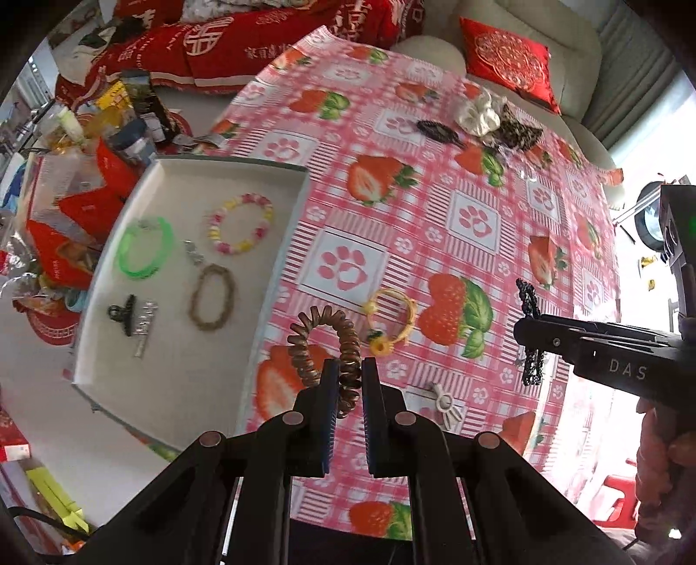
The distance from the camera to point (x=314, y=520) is 7.5 inches.
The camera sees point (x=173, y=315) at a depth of 8.8 inches.
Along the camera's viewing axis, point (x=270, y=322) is 9.5 inches out.
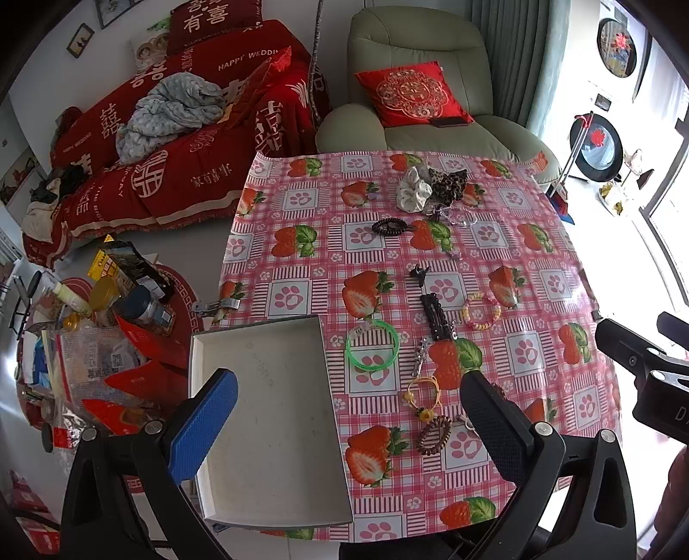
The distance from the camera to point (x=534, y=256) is 17.5 inches.
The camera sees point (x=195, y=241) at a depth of 48.1 inches.
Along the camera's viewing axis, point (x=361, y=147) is 30.8 inches out.
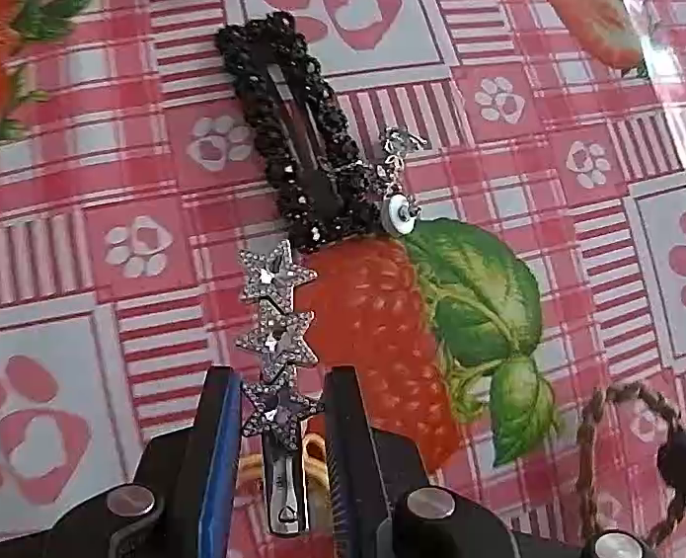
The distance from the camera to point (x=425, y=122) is 7.8 inches.
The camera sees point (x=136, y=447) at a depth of 6.5 inches.
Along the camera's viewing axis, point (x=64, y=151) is 6.7 inches out.
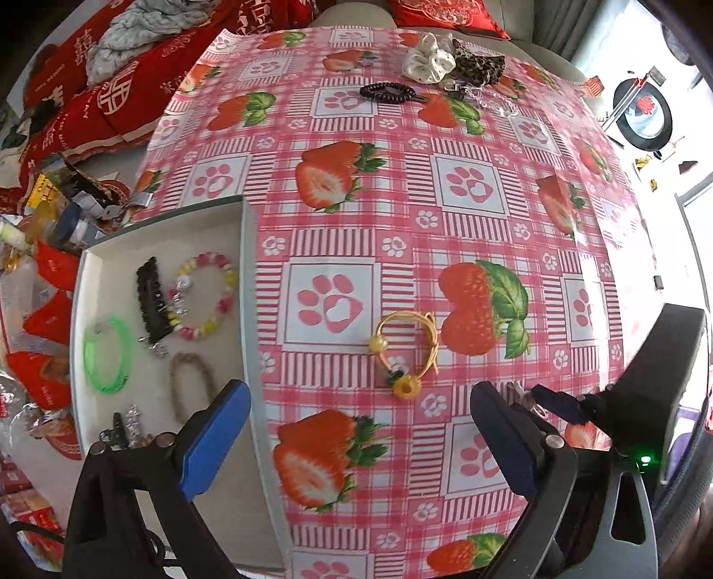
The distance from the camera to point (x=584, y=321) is 8.1 inches.
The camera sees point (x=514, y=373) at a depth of 7.7 inches.
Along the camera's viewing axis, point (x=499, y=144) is 10.0 inches out.
